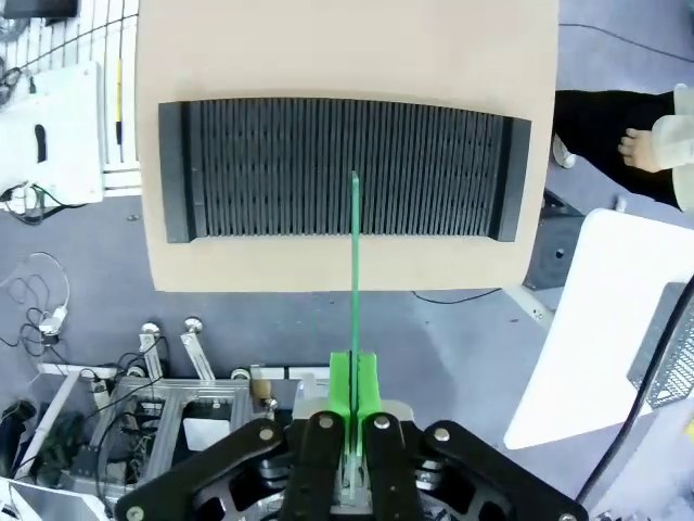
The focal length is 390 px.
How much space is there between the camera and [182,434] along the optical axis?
4.627ft

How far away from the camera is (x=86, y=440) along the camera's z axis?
1680 mm

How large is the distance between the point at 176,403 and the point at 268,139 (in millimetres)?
1298

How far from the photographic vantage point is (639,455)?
2659 mm

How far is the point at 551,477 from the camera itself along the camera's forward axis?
2466 millimetres

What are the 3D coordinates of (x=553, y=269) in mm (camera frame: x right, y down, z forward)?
(718, -3, 1211)

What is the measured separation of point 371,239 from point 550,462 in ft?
9.11

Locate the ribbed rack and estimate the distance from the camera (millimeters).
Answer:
(272,163), 467 millimeters

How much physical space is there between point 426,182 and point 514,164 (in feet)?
0.42

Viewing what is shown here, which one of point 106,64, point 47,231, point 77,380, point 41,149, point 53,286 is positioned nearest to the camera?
point 41,149

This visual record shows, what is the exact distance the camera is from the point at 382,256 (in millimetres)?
560

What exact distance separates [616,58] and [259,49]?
5.845ft

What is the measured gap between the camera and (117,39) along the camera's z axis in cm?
48.1

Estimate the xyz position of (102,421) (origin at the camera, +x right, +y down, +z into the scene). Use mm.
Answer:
(-907, 562, 1171)

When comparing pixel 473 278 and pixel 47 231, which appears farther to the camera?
pixel 47 231

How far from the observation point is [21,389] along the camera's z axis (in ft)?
5.06

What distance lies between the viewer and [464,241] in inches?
22.34
